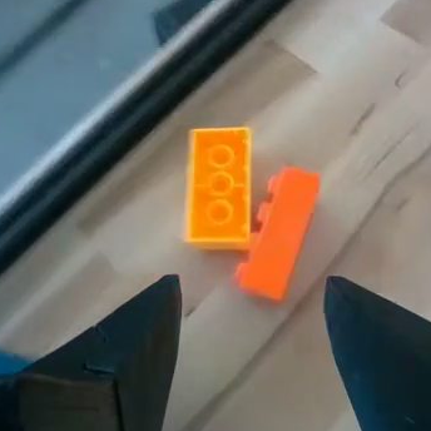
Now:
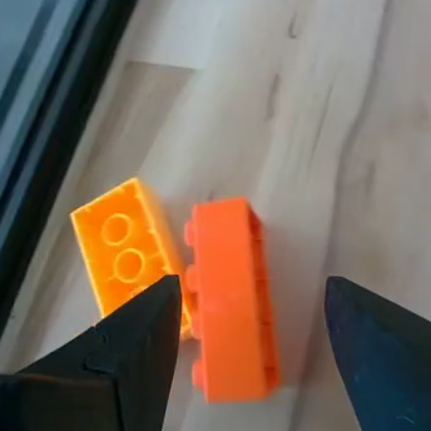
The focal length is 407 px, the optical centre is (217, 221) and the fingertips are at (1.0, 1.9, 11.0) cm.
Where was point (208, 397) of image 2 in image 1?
[242, 287]
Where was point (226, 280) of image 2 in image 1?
[285, 222]
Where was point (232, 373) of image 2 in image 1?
[264, 279]
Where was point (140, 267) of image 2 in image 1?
[228, 188]
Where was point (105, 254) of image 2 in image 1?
[206, 169]
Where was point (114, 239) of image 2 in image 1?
[216, 162]
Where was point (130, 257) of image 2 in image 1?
[224, 179]
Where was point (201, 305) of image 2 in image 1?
[263, 229]
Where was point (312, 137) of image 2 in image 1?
[376, 161]
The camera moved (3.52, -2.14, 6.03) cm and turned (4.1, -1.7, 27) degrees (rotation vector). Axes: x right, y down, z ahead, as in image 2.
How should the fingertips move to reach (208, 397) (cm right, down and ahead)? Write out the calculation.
In image 1: (242, 287)
Lens distortion: small
Corrected for the turn = (242, 287) rotated by (-4.1, 1.7, -27) degrees = (289, 295)
Parallax in y = 295 - 397 = -102 px
Pixels from centre = 295 - 221 = 74 px
Depth = (focal length × move down - pixels from centre × move ahead) / parallax = (407 × (-2.14) - 74 × 6.03) / (-102) = (-870.98 - 446.22) / (-102) = -1317.2 / (-102) = 12.9 cm
Right of the camera = (x - centre x) × depth / focal length = (208 - 217) × 12.9 / 407 = -0.3 cm
Down from the camera = (y - centre y) × depth / focal length = (397 - 221) × 12.9 / 407 = 5.6 cm
From the fingertips = (right, down, depth) - fingertips = (-0.3, 5.6, 12.9) - (1.0, 1.9, 11.0) = (-1.3, 3.7, 1.9) cm
Between the fingers? no
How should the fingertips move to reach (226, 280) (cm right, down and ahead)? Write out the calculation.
In image 1: (285, 222)
Lens distortion: small
Corrected for the turn = (285, 222) rotated by (-4.1, 1.7, -27) degrees = (297, 216)
Parallax in x = 297 - 226 = 71 px
Pixels from centre = 297 - 217 = 80 px
Depth = (focal length × move right - pixels from centre × move ahead) / parallax = (407 × 3.52 - 80 × 6.03) / 71 = (1432.64 - 482.4) / 71 = 950.24 / 71 = 13.4 cm
Right of the camera = (x - centre x) × depth / focal length = (226 - 217) × 13.4 / 407 = 0.3 cm
Down from the camera = (y - centre y) × depth / focal length = (280 - 221) × 13.4 / 407 = 1.9 cm
From the fingertips = (right, down, depth) - fingertips = (0.3, 1.9, 13.4) - (1.0, 1.9, 11.0) = (-0.7, 0.0, 2.4) cm
Between the fingers? no
